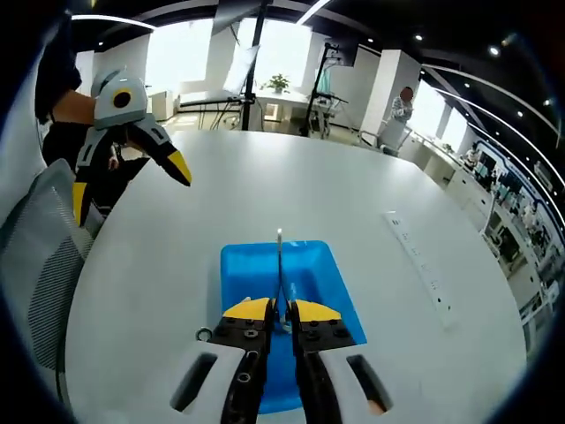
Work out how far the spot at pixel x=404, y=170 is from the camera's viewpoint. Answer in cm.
~68.5cm
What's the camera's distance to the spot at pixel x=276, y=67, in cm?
~304.1cm
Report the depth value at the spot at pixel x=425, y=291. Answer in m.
~0.236m
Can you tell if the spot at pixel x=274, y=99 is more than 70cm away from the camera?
yep
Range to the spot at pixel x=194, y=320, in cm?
~16.5cm
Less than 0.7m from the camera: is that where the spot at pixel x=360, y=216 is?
yep
